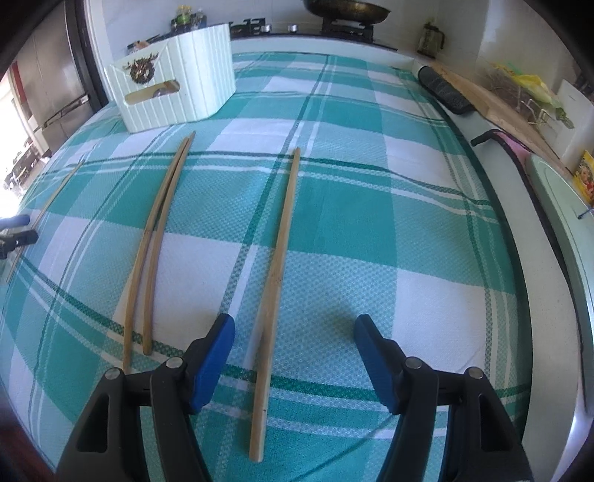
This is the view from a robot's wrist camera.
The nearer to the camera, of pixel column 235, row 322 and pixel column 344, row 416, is pixel column 344, row 416.
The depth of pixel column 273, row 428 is 9cm.
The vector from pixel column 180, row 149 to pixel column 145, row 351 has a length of 20cm.
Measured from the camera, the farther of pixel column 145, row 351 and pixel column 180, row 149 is pixel column 180, row 149.
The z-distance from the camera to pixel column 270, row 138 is 21cm.
